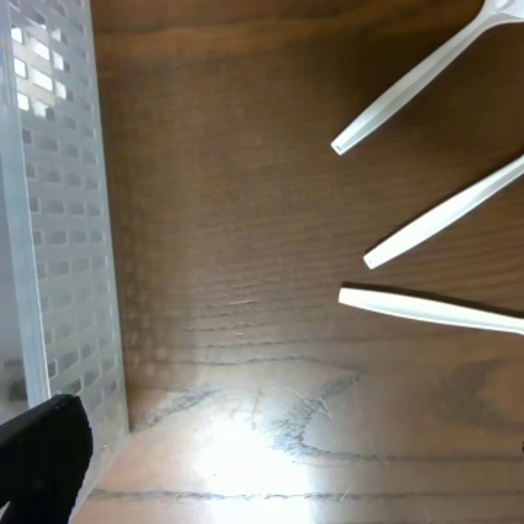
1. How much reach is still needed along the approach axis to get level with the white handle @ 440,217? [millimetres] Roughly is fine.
About 165 millimetres
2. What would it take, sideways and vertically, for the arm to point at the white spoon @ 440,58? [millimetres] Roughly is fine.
Right 71 millimetres and up 65 millimetres
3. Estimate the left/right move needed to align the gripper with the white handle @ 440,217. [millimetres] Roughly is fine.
Right 72 millimetres
